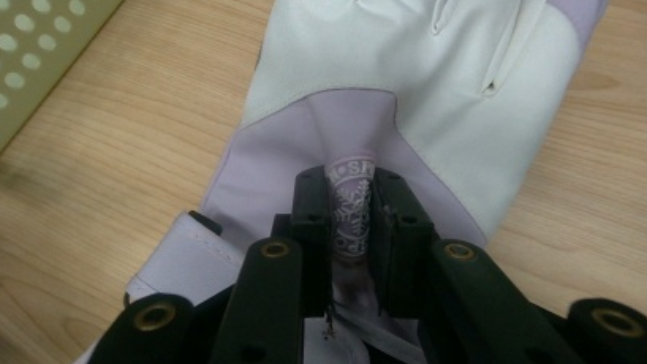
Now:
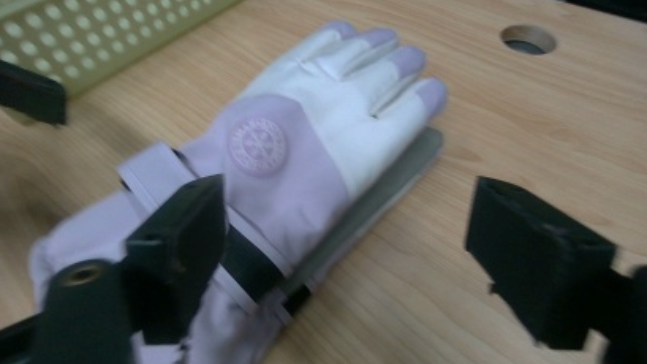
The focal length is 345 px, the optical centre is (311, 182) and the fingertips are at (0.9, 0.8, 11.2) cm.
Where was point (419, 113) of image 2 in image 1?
[570, 51]
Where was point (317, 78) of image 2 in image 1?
[397, 27]
